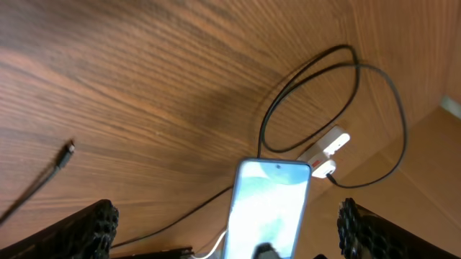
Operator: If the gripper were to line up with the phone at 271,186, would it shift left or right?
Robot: Right.
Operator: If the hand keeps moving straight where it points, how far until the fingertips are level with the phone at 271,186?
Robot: 9.7 cm.
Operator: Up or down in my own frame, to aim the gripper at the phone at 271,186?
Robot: Down.
